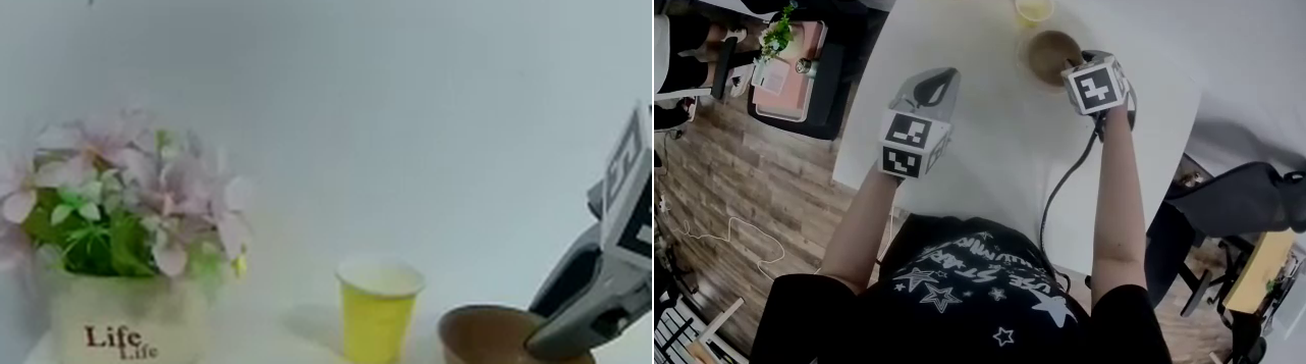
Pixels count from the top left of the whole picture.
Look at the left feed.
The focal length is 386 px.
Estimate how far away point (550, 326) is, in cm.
26.6
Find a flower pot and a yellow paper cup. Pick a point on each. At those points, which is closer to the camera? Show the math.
Flower pot: pixel (121, 269), depth ≈ 23.4 cm
Yellow paper cup: pixel (378, 311), depth ≈ 29.3 cm
Compare the depths: 23.4 < 29.3
Closer: flower pot
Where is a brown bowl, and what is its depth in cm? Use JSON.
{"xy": [504, 357], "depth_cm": 29.5}
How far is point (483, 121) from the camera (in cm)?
40.7
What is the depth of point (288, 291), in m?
0.401
